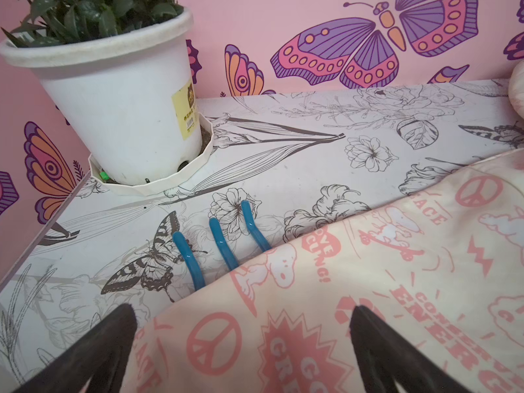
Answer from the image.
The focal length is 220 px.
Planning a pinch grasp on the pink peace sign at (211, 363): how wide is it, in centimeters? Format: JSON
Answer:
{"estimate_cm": 3.0}
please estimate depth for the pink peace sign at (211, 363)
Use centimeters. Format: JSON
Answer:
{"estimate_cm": 12.0}
